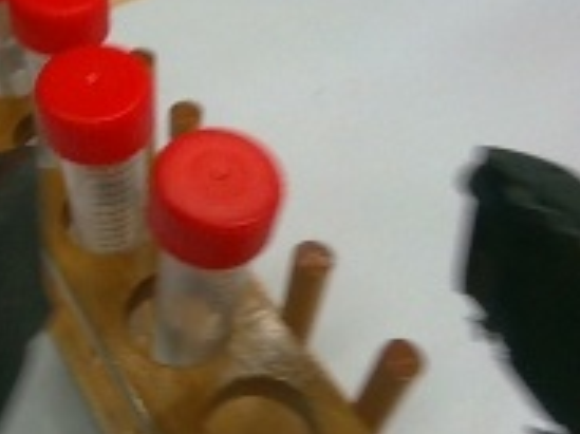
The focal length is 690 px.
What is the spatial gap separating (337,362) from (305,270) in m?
0.076

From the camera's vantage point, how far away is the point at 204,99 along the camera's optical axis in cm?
30.6

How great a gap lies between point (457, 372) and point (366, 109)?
0.411 feet

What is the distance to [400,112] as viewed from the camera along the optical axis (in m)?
0.314

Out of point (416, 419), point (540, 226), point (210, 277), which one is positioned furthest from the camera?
point (416, 419)

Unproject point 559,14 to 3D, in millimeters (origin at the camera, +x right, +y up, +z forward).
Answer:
(138, 106, 373)

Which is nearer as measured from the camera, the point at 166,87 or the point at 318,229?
the point at 318,229

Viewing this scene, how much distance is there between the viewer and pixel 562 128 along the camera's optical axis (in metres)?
0.320

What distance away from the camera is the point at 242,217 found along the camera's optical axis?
0.099m

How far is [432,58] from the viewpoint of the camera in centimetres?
34.1

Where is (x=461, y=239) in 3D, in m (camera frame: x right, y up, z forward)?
(0.065, -0.008, 0.280)

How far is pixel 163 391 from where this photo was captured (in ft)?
0.430

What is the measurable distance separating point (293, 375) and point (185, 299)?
32 millimetres

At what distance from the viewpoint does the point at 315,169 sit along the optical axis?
0.944 ft

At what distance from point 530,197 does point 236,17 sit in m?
0.282

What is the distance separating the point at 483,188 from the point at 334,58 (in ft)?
0.814

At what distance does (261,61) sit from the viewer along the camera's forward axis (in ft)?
1.066

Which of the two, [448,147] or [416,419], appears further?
[448,147]

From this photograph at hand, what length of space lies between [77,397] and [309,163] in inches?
5.20

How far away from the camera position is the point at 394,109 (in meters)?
0.316

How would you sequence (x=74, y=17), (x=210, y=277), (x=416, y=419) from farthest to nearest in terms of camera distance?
(x=416, y=419) > (x=74, y=17) > (x=210, y=277)

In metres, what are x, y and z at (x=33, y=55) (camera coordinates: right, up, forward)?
(-0.054, 0.034, 0.138)

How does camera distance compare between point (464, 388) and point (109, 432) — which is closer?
point (109, 432)
